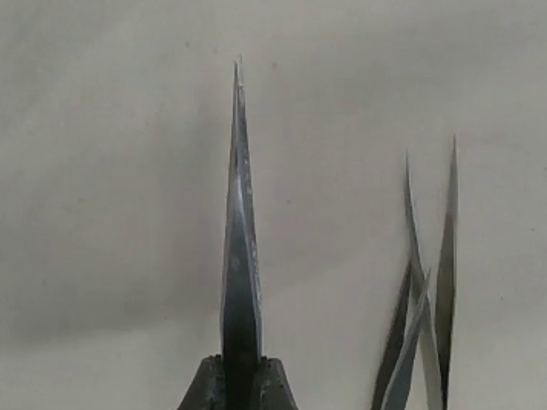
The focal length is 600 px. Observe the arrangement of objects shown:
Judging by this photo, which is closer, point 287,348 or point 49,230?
point 49,230

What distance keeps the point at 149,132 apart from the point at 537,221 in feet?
0.420

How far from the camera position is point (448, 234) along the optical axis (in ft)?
0.614

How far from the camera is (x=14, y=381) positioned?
0.555 ft

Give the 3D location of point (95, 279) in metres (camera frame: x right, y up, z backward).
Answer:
(-0.048, -0.020, -0.162)

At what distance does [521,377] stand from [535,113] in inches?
4.35

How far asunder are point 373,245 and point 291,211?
3.0 cm

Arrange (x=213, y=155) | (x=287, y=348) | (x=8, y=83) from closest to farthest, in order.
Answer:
(x=8, y=83)
(x=213, y=155)
(x=287, y=348)

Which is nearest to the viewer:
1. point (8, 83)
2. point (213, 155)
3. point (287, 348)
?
point (8, 83)

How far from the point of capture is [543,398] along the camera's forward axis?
239mm

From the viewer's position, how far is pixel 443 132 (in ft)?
0.559

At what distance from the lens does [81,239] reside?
155 millimetres

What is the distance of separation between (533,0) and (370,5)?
47mm

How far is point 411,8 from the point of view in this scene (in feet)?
0.500

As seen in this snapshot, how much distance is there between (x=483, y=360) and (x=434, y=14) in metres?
0.130

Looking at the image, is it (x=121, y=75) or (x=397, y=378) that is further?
(x=397, y=378)

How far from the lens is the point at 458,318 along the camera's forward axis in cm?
20.5

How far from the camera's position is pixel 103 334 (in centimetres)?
17.0

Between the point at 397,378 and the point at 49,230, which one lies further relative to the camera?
the point at 397,378

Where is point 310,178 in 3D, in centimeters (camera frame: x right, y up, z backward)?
(1.0, 0.7, -16.6)

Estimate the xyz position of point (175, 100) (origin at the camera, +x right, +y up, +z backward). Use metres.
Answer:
(-0.023, 0.025, -0.147)

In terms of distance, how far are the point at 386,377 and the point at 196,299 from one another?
0.080 m

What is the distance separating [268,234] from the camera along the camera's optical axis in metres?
0.170
